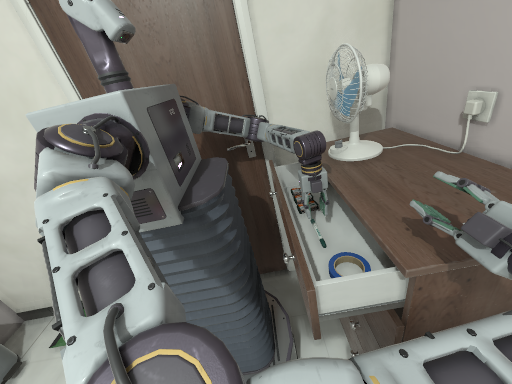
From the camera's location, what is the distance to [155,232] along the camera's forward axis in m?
0.537

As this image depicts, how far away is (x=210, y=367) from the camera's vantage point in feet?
0.436

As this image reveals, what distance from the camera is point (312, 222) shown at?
839mm

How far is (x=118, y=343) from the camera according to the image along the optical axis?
0.487 feet

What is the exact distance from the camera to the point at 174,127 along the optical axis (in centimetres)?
58.1

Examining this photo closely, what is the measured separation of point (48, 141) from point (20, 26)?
1.097 meters

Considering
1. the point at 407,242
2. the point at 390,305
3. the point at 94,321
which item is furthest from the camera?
the point at 390,305

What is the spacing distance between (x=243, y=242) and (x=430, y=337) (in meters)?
0.572

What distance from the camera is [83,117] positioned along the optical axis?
0.389 meters

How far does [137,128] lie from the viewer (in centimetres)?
40.4

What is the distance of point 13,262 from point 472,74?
257.1cm

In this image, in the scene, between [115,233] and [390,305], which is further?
[390,305]

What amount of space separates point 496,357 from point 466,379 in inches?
1.06

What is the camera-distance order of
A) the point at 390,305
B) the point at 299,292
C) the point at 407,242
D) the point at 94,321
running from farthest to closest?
the point at 299,292, the point at 390,305, the point at 407,242, the point at 94,321

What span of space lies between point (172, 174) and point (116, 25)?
31.4 centimetres

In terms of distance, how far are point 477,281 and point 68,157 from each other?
0.752 meters

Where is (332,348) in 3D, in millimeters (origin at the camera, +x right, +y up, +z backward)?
(402, -823, -1140)

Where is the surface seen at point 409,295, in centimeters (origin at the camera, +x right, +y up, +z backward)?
(33.6, -22.6, -47.4)

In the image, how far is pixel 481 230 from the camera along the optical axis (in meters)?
0.279

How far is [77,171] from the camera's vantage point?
25.9cm

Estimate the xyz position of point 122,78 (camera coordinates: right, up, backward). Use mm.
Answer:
(-304, 258, -494)

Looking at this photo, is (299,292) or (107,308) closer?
(107,308)

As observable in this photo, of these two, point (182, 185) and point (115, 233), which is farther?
point (182, 185)
